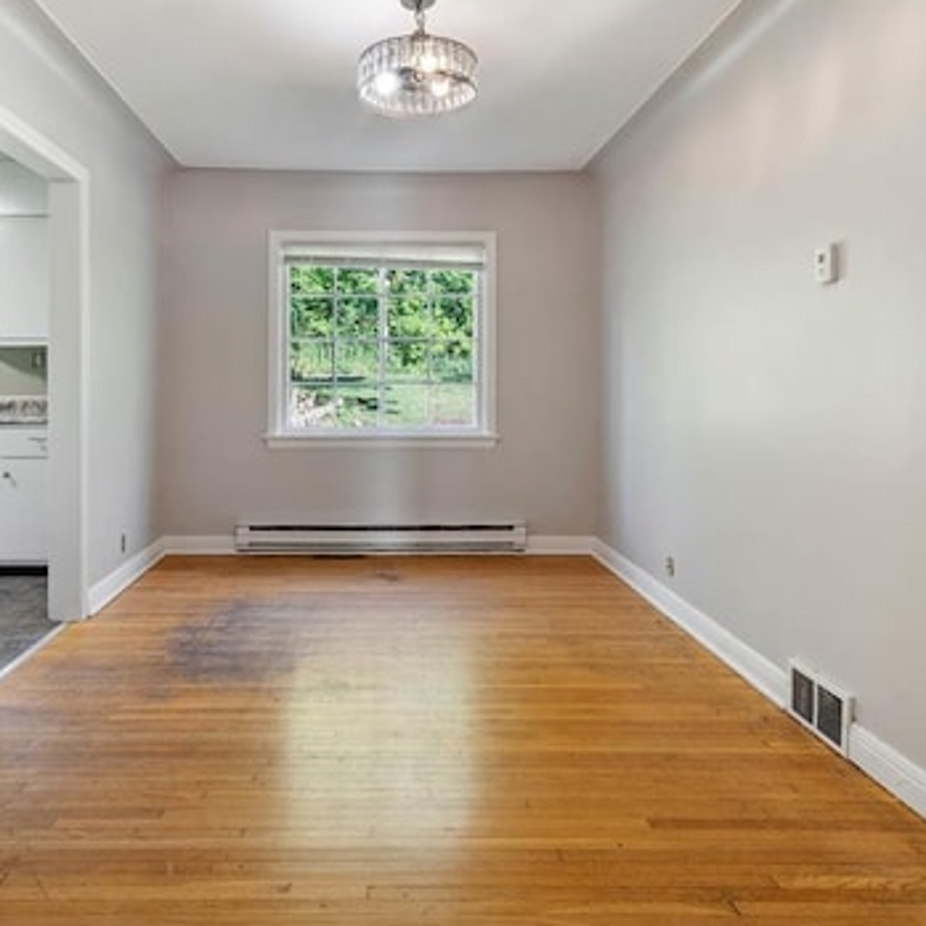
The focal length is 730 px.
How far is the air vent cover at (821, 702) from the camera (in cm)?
237.7
